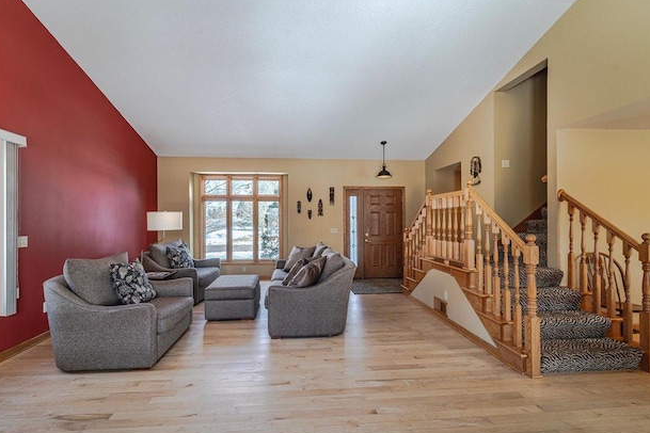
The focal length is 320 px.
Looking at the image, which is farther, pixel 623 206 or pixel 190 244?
pixel 190 244

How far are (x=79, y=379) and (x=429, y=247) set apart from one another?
421 centimetres

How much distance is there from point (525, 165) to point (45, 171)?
21.2 feet

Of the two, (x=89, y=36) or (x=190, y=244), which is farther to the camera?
(x=190, y=244)

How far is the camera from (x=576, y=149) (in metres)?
3.87

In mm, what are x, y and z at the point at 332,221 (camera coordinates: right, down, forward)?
(171, 106, 7147)

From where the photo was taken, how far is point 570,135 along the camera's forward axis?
3.88m

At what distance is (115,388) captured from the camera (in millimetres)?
2657

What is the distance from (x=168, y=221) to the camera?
567 centimetres

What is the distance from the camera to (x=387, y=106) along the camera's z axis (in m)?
5.20

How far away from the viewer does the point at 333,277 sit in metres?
3.79

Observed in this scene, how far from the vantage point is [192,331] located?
398cm

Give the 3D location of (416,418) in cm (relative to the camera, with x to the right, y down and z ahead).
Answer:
(63, 139, 222)

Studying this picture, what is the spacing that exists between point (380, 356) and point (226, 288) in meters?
2.23

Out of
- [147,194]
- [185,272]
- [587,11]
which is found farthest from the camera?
[147,194]

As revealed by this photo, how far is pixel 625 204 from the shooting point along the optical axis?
386cm

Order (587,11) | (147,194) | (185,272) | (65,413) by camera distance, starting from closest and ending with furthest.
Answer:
(65,413) → (587,11) → (185,272) → (147,194)

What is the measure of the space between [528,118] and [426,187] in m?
2.56

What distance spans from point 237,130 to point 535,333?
525cm

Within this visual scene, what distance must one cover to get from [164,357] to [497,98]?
18.2ft

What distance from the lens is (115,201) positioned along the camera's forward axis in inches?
207

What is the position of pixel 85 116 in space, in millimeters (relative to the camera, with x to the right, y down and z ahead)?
(-3239, -1354, 4434)

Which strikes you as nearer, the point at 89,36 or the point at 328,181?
the point at 89,36
